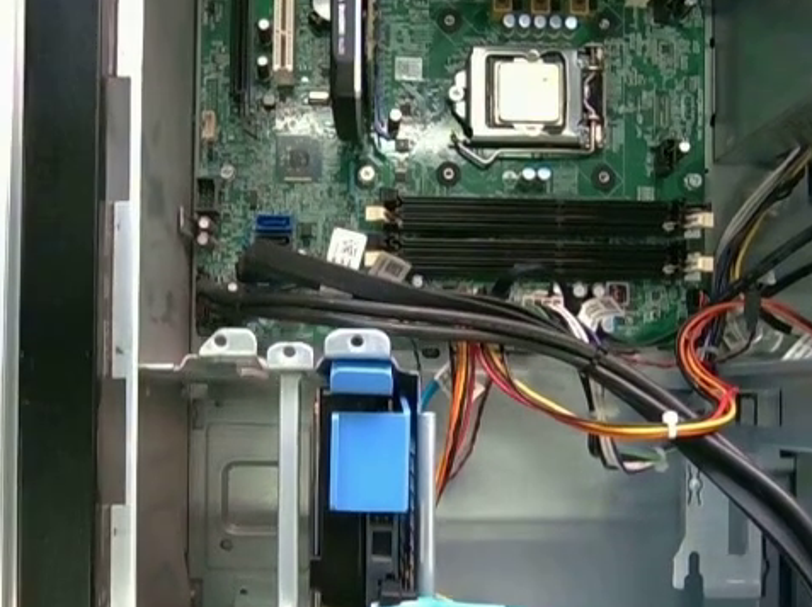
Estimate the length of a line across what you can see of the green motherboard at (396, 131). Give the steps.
Real size ≈ 24.5 cm
Opposite edges: (198, 131), (703, 131)
Apparent size = 703 - 198 = 505 px
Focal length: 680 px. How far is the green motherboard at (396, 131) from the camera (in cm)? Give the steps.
Distance = focal length * real size / apparent size = 680 * 24.5 / 505 = 33.0 cm
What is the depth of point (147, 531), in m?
0.259
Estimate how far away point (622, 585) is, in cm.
33.9
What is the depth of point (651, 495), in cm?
34.0
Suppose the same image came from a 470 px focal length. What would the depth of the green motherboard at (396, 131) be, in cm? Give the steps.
Distance = focal length * real size / apparent size = 470 * 24.5 / 505 = 22.8 cm
